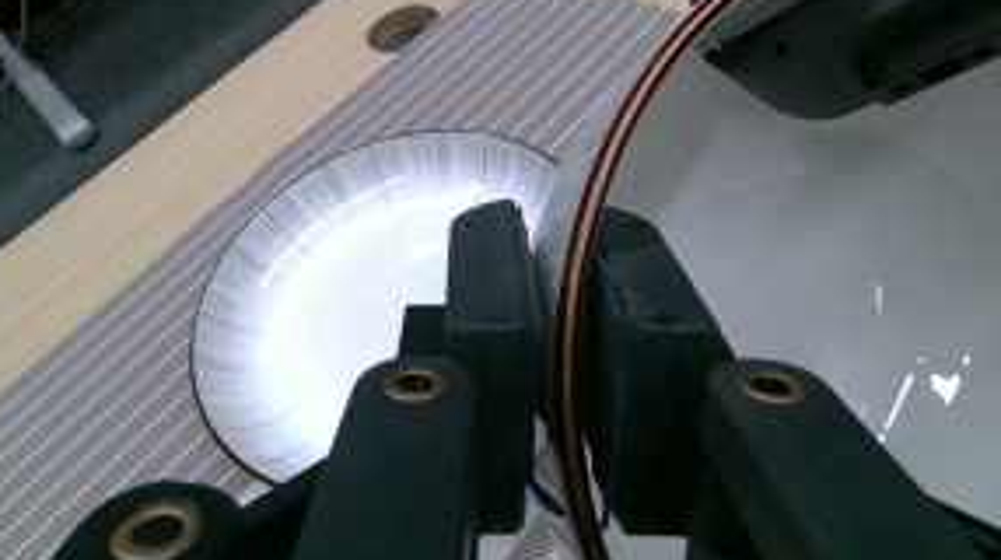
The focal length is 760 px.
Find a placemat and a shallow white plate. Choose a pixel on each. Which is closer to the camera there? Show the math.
Placemat: at (530, 57), depth ≈ 44.2 cm
Shallow white plate: at (337, 257), depth ≈ 36.7 cm
Compare the depths: 36.7 < 44.2
Closer: shallow white plate
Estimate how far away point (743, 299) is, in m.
0.146
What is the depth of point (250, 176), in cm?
43.5
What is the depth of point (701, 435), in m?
0.064
